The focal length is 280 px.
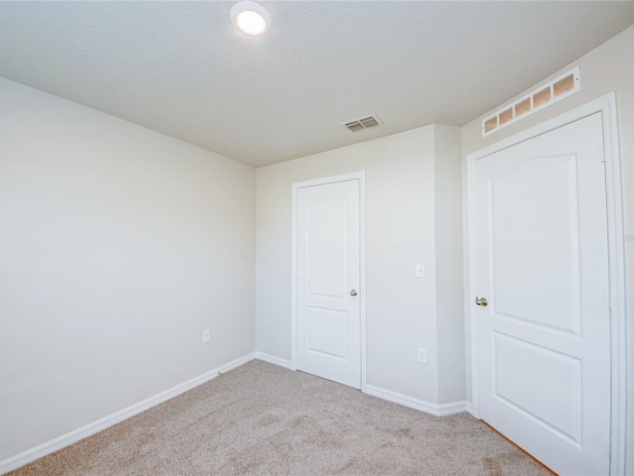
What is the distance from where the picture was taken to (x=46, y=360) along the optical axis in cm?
180

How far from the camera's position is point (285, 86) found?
1815mm

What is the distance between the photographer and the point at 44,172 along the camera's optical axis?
182 centimetres

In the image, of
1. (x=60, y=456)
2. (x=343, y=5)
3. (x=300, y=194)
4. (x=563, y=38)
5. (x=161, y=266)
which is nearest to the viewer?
(x=343, y=5)

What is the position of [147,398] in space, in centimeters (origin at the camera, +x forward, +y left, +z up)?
(234, 147, -139)

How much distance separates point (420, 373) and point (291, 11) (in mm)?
2686

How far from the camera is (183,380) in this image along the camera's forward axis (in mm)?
2637

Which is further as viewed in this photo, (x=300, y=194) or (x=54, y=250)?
(x=300, y=194)

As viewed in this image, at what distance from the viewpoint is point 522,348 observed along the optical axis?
1.95m

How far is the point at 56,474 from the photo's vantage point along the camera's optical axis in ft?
5.35

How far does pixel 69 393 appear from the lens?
1.89m

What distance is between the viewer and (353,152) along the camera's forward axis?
2.87 m

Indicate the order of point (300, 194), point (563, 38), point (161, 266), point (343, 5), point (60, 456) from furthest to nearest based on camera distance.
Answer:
1. point (300, 194)
2. point (161, 266)
3. point (60, 456)
4. point (563, 38)
5. point (343, 5)

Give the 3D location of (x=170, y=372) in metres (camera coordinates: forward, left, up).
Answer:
(2.52, 1.37, -1.25)

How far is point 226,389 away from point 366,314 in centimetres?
156

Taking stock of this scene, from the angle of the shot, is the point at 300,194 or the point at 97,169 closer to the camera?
the point at 97,169

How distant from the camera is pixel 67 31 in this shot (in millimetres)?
1329

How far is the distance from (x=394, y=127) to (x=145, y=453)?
3117 millimetres

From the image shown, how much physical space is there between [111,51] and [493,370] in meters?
3.27

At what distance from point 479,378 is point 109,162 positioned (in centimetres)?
344

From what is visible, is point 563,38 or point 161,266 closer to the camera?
point 563,38

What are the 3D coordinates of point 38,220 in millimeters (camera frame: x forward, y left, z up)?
(1784, 1873, 116)

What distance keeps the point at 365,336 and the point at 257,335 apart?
4.84 ft
